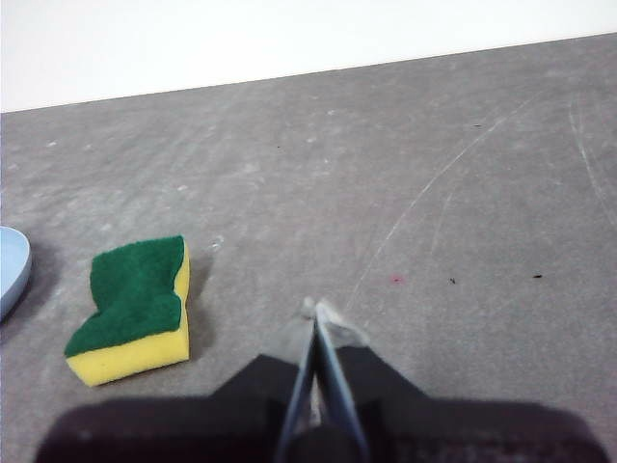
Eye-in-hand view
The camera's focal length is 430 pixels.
- camera range gap the spot at pixel x=147, y=134 over the spot at pixel x=266, y=201 (m): 0.21
- camera range to the spot at pixel x=60, y=288 (m): 0.36
- viewer distance to the spot at pixel x=286, y=429 (m): 0.08
- distance from camera to the spot at pixel x=32, y=213 (m): 0.48
- measured depth of the spot at pixel x=174, y=273 (m): 0.31
- depth of the spot at pixel x=261, y=356 (m): 0.09
- the spot at pixel x=60, y=288 to the spot at pixel x=147, y=134 dist (m): 0.33
